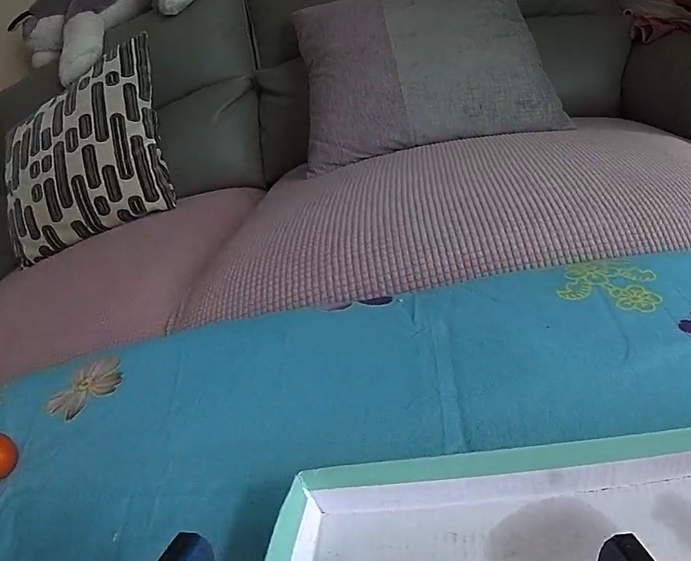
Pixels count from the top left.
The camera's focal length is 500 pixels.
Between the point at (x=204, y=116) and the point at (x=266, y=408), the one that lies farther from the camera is the point at (x=204, y=116).
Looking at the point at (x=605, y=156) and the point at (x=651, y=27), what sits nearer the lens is the point at (x=605, y=156).
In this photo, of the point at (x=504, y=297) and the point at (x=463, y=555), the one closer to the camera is the point at (x=463, y=555).
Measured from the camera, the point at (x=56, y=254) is 0.855 m away.
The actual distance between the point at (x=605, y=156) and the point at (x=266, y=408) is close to 0.505 m.
